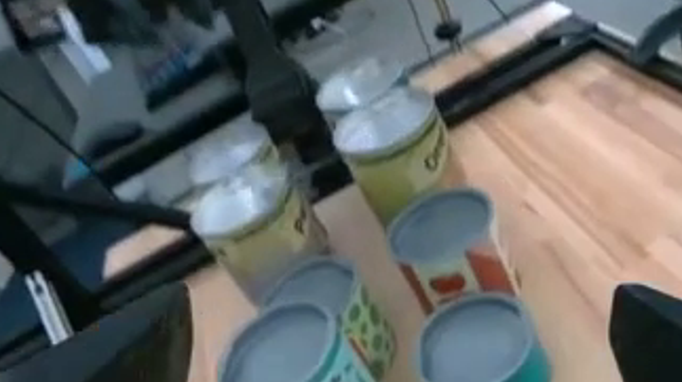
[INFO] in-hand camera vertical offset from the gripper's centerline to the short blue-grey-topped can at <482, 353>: Down: 13.7 cm
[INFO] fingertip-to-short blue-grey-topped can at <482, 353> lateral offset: Right: 5.6 cm
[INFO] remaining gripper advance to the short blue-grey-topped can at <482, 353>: 19.3 cm
